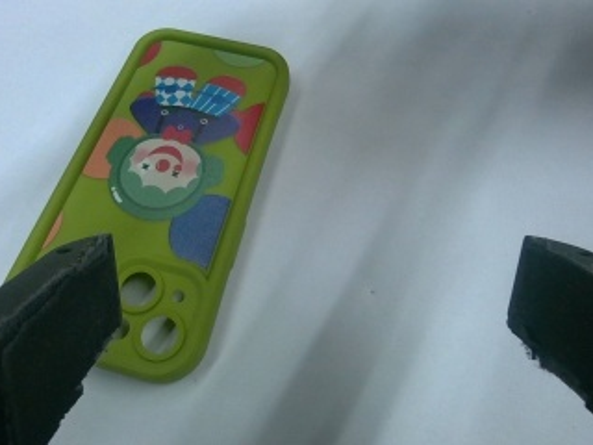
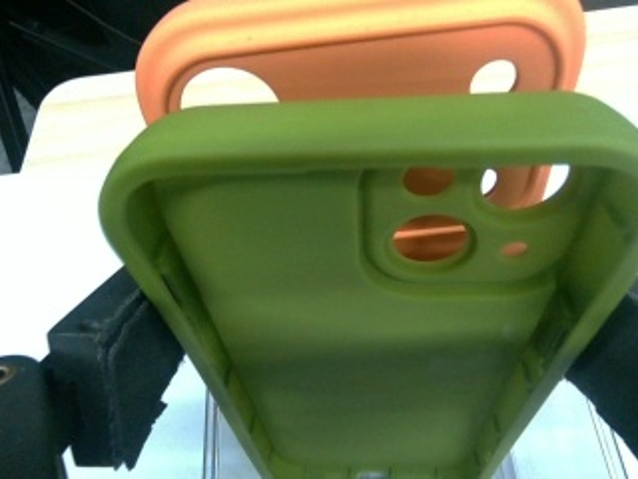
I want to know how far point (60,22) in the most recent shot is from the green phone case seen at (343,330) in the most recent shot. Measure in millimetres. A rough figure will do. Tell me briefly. Best guess: 1278 mm.
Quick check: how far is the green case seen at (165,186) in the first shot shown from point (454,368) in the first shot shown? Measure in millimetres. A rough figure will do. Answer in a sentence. They're about 128 mm apart.
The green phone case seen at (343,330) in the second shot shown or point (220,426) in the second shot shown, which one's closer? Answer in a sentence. It looks like the green phone case seen at (343,330) in the second shot shown is nearer.
